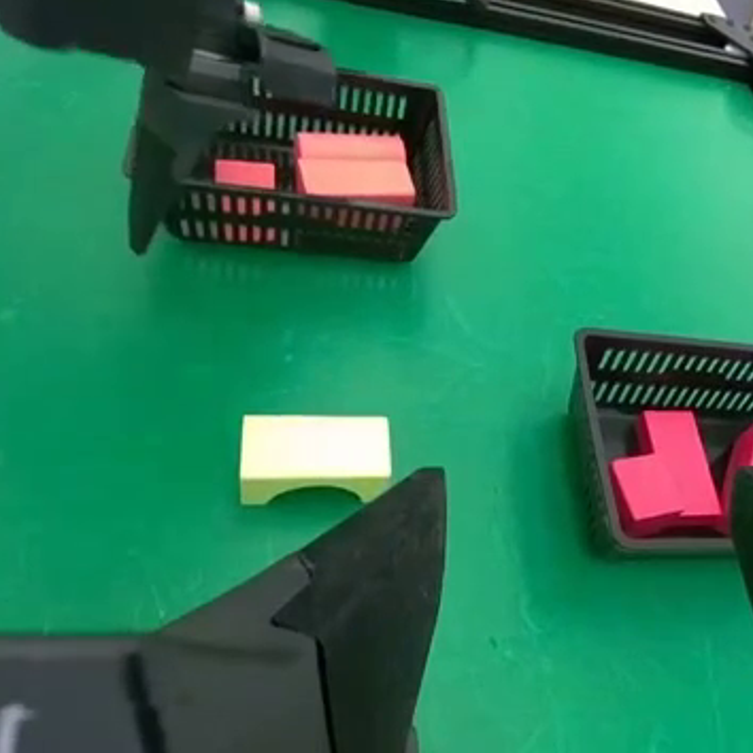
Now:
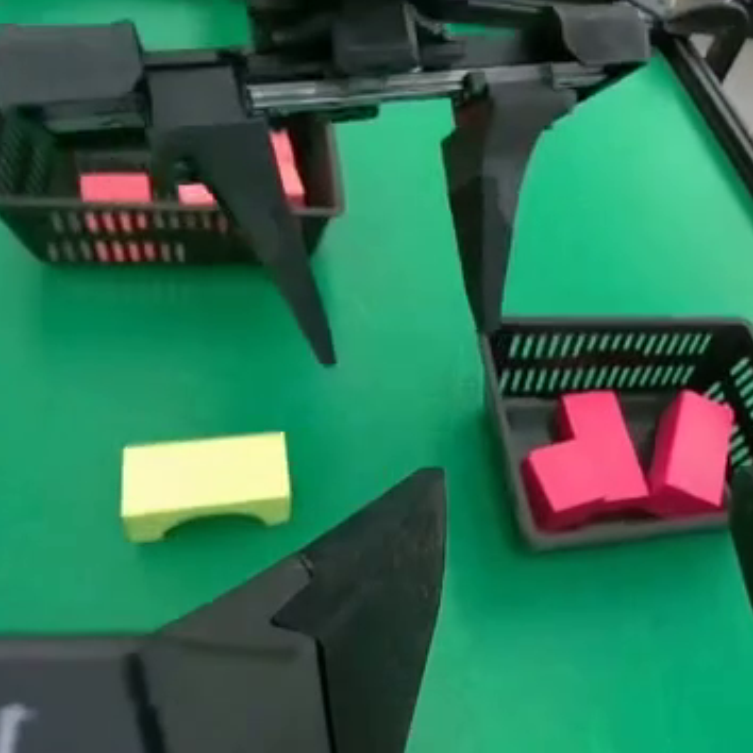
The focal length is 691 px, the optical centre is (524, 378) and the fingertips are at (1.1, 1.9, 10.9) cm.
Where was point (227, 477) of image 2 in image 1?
[333, 453]
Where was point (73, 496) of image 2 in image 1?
[190, 456]
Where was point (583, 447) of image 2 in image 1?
[662, 462]
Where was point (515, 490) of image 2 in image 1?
[603, 495]
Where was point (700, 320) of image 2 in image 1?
out of view
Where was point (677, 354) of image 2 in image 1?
out of view
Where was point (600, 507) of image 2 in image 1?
[675, 520]
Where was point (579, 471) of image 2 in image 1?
[658, 484]
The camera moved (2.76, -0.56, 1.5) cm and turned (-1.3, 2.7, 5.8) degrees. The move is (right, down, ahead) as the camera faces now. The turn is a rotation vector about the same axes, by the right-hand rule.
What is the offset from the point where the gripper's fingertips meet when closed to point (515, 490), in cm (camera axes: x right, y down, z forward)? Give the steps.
Same point in image 1: (603, 495)
Lens distortion: small
With the camera's turn undone = (603, 495) rotated by (1.3, -2.7, -5.8) degrees = (581, 472)
Disparity in x = 581 - 515 = 66 px
Pixels from centre = 581 - 524 = 57 px
Depth = (focal length * move right - pixels from centre * move ahead) / disparity = (691 * 2.76 - 57 * 1.5) / 66 = (1907.16 - 85.5) / 66 = 1821.66 / 66 = 27.6 cm
Right of the camera = (x - centre x) * depth / focal length = (515 - 524) * 27.6 / 691 = -0.4 cm
Down from the camera = (y - centre y) * depth / focal length = (490 - 378) * 27.6 / 691 = 4.5 cm
From the fingertips = (right, down, depth) - fingertips = (-0.4, 4.5, 27.6) - (1.1, 1.9, 10.9) = (-1.5, 2.6, 16.7) cm
Between the fingers? no
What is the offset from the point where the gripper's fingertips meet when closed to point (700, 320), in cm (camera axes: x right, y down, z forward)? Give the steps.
Same point in image 1: out of view, so can't triangulate
Depth by eye ≈ 34.9 cm
Right of the camera = (x - centre x) * depth / focal length = (700 - 524) * 34.9 / 691 = 8.9 cm
Down from the camera = (y - centre y) * depth / focal length = (320 - 378) * 34.9 / 691 = -2.9 cm
From the fingertips = (right, down, depth) - fingertips = (8.9, -2.9, 34.9) - (1.1, 1.9, 10.9) = (7.8, -4.8, 24.0) cm
Between the fingers? no
